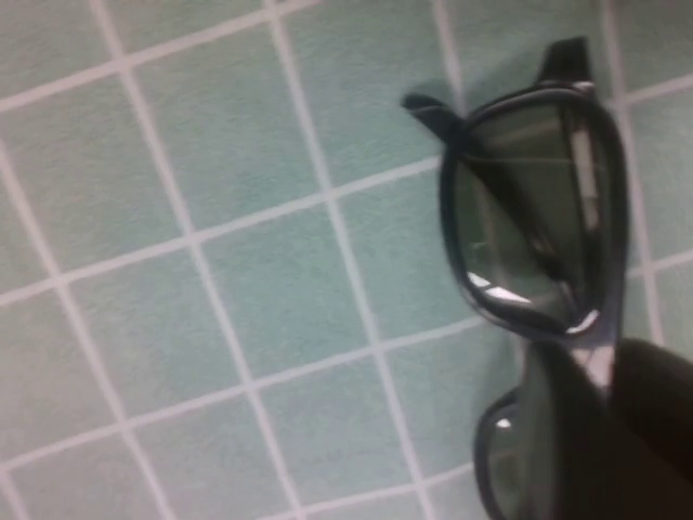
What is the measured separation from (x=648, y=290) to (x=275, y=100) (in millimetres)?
120

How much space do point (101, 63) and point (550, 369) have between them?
13.5cm

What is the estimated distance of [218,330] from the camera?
0.194m

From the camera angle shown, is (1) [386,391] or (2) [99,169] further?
(1) [386,391]

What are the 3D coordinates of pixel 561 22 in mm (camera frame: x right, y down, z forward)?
(56, -64, 169)

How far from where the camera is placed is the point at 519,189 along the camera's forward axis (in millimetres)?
182

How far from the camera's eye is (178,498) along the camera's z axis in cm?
21.2

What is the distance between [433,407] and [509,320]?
0.037 meters

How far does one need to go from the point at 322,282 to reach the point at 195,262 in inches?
1.43

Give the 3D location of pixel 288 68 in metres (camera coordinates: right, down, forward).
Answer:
(-0.014, -0.053, 0.171)

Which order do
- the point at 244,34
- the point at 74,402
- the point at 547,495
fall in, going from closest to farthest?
the point at 547,495
the point at 244,34
the point at 74,402

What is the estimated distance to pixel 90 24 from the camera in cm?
16.7

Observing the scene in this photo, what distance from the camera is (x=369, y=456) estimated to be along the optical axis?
0.683 ft

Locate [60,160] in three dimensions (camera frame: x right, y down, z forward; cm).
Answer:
(-7.6, -3.0, 17.7)

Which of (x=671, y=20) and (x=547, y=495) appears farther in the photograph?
(x=671, y=20)

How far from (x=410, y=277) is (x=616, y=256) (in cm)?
5.7

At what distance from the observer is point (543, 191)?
18.2 centimetres

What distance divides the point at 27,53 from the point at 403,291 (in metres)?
0.118

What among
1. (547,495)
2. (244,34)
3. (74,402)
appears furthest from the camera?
(74,402)

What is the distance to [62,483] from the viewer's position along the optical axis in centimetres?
20.9

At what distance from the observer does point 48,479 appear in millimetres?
208

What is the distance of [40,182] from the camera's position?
179mm

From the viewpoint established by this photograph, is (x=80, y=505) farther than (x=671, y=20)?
Yes
